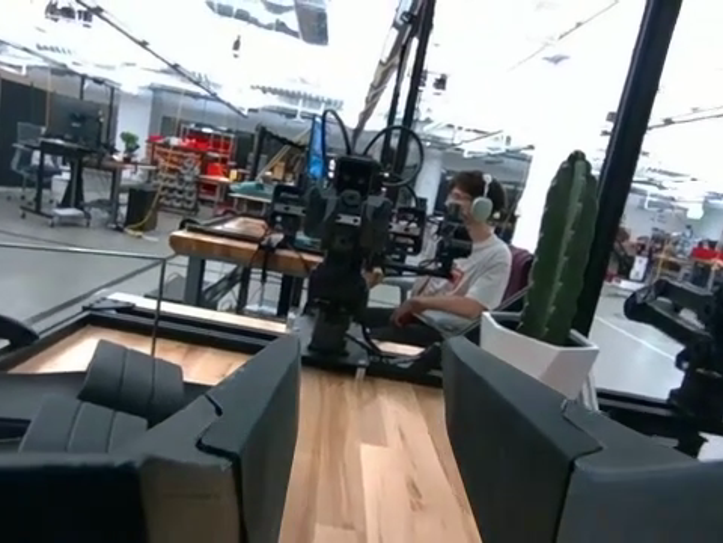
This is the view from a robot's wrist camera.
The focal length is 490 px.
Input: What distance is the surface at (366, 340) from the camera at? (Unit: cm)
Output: ~79.7 centimeters.
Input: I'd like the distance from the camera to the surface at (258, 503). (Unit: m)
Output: ~0.071 meters.
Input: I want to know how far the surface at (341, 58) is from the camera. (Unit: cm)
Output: ~495.5 centimeters.
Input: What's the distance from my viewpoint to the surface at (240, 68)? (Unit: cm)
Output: ~499.6 centimeters.
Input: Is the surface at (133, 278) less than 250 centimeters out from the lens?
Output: No.
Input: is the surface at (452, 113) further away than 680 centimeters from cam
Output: No.
